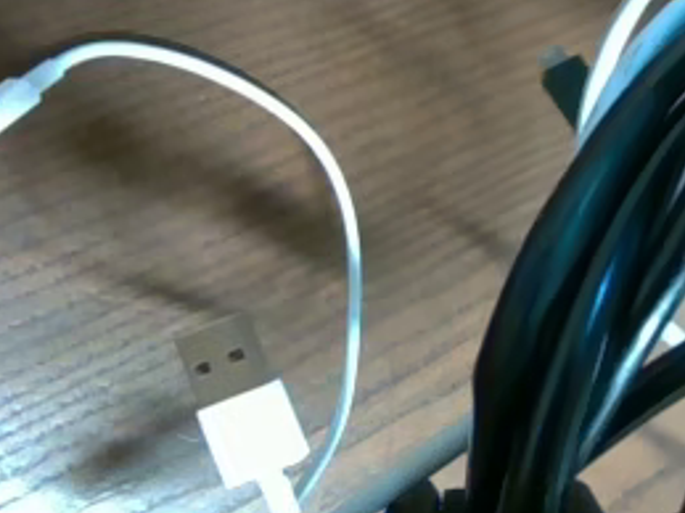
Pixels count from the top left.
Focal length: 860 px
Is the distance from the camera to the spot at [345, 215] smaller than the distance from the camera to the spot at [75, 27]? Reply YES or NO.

NO

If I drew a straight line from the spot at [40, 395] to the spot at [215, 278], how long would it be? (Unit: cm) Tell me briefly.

Roughly 4.3cm.

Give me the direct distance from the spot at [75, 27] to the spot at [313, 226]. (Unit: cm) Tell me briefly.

Around 6.9cm.

